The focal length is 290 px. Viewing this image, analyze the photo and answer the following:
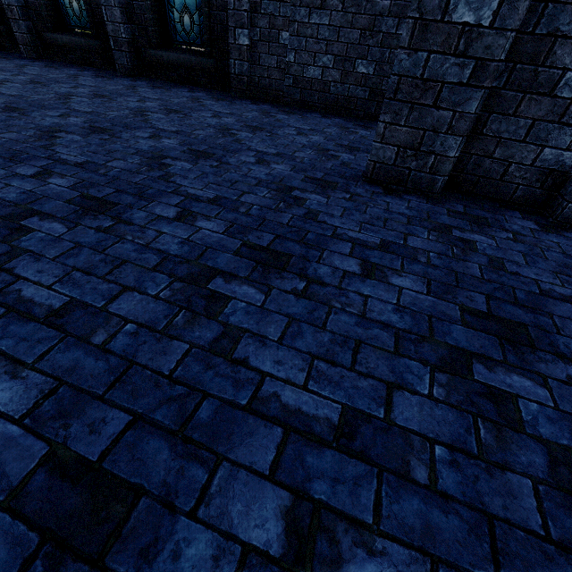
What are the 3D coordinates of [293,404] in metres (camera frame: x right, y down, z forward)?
(0.03, 0.51, 1.22)

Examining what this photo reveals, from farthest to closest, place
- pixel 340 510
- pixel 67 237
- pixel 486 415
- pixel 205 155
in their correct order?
pixel 205 155 > pixel 67 237 > pixel 486 415 > pixel 340 510

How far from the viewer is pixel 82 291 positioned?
1.58m

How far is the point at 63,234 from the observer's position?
1955 mm

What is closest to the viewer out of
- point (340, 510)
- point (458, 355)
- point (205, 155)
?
point (340, 510)

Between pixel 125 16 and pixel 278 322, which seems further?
pixel 125 16

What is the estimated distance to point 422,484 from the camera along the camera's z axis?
1044 millimetres

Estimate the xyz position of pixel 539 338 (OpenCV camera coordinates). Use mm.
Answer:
(1466, 302, 1654)

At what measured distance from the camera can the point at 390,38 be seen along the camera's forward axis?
191 inches

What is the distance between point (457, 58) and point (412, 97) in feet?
1.29

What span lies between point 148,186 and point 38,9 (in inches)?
333

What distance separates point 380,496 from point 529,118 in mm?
3403

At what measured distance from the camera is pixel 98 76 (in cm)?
641

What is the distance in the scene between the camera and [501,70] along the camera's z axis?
2.52 meters

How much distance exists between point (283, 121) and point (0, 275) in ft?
15.0

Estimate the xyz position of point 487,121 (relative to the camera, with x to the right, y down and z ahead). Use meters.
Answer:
(1.94, -1.58, 2.76)

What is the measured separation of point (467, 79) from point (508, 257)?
1548 millimetres

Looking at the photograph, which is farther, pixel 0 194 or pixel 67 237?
pixel 0 194

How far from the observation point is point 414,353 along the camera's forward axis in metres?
1.49

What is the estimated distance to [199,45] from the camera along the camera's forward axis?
630cm

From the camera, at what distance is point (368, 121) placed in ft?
18.2

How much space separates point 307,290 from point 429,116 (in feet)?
7.19
